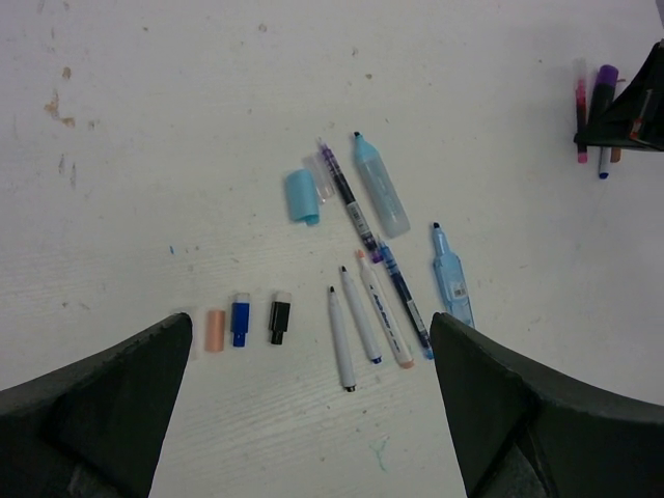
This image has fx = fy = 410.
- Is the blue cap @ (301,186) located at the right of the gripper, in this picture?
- No
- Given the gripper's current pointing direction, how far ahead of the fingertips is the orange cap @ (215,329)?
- 7.7 cm forward.
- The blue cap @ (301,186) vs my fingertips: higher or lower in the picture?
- The blue cap @ (301,186) is higher in the picture.
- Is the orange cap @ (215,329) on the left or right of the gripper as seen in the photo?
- From what I can see, left.
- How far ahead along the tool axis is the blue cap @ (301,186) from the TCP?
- Approximately 17.9 cm.
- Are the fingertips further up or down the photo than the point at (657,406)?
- In the photo, the fingertips appear further up.
